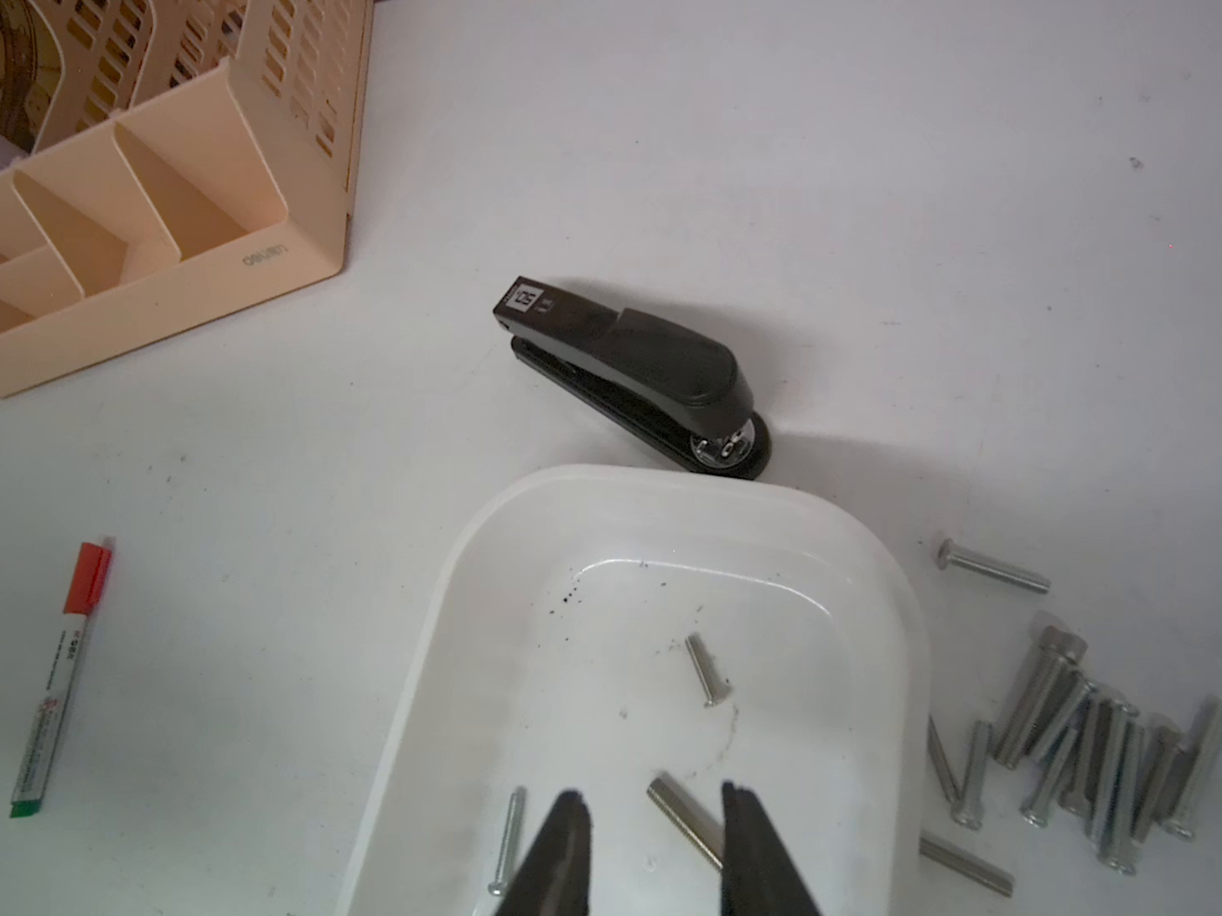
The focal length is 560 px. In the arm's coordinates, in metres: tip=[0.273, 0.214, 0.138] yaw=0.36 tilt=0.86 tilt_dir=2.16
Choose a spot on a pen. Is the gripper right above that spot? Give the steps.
Pen: pixel (59, 680)
Spot straight below the gripper: (735, 774)
Error right in the picture ~ -0.381 m
Error up in the picture ~ 0.039 m
Picture right, in the arm's axes = (cos(yaw), sin(yaw)) = (cos(0.36), sin(0.36)) = (0.936, 0.352)
Picture up, in the arm's axes = (-sin(yaw), cos(yaw)) = (-0.352, 0.936)
Move = error right * picture right + error up * picture up = -0.381 * (0.936, 0.352) + 0.039 * (-0.352, 0.936) = (-0.370, -0.098) m
Target = tip + move = (0.273, 0.214) + (-0.370, -0.098) = (-0.097, 0.116) m
Distance to move = sqrt((-0.370)**2 + (-0.098)**2) = 0.383 m
Lined up (within 0.02 m)? 0.383 >= 0.02, so no
